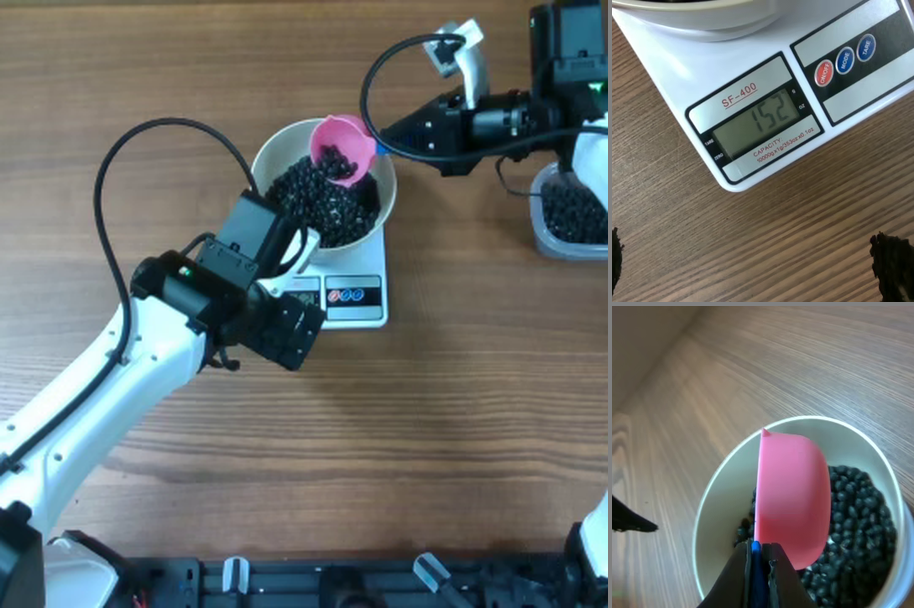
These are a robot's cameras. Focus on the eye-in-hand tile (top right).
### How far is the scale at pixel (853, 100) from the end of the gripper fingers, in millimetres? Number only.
114

